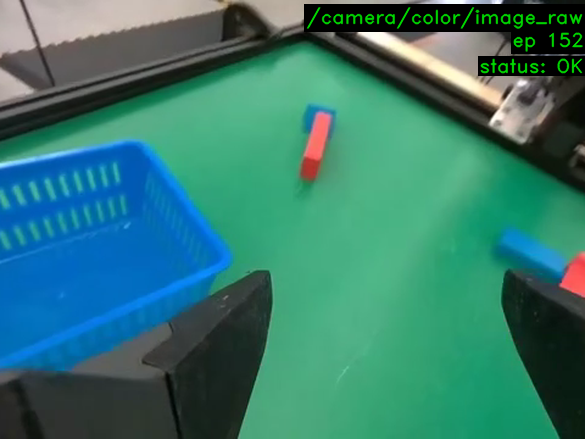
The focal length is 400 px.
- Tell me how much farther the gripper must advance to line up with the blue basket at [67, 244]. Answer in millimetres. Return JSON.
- {"result_mm": 123}
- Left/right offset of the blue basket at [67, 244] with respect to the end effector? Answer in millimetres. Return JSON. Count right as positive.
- {"right_mm": -184}
